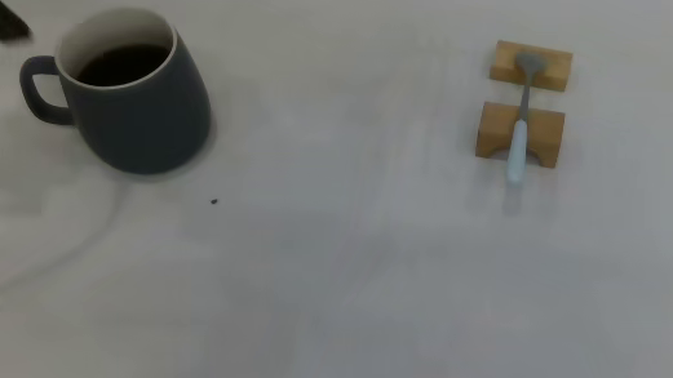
**I'd like to know the width of the cup at (145,124). In millimetres, please.**
94

**What is the depth value of the coffee at (124,65)? In millimetres, please.**
574

**how far between the coffee at (124,65) and the cup at (145,124)
In millimetres, please.**
65

